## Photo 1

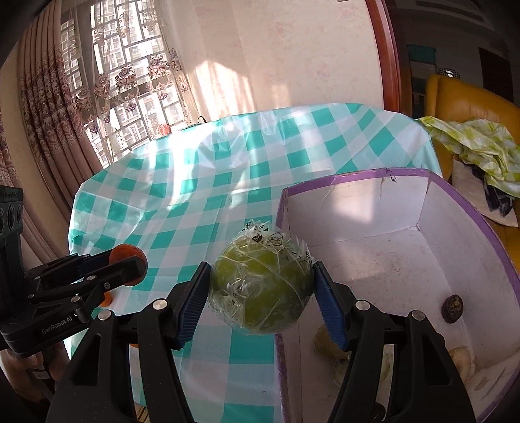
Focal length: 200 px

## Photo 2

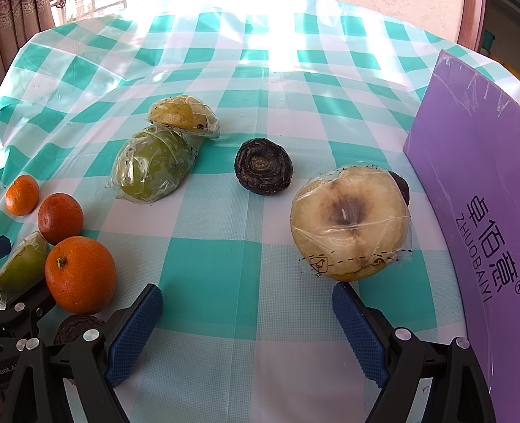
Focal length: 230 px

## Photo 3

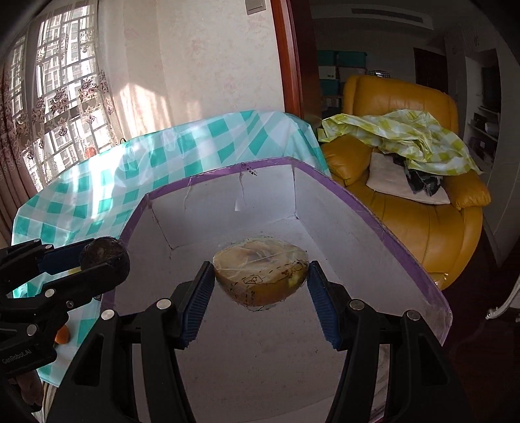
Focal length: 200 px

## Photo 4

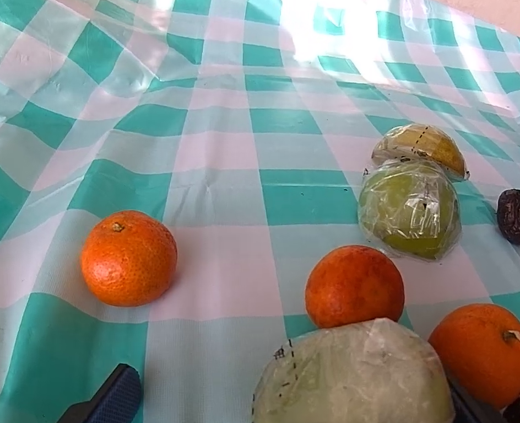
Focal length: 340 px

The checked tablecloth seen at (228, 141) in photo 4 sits 25.5 cm from the camera.
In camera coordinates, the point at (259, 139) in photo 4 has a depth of 25.9 cm.
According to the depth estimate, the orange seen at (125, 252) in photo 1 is 14.0 cm from the camera.
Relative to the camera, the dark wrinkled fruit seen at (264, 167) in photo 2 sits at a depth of 14.9 cm.
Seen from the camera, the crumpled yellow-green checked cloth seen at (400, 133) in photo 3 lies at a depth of 73.8 cm.
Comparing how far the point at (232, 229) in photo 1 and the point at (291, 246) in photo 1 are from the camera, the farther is the point at (232, 229) in photo 1.
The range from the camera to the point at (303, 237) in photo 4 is 17.5 cm.
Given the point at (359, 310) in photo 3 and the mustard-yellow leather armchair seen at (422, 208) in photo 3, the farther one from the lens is the mustard-yellow leather armchair seen at (422, 208) in photo 3.
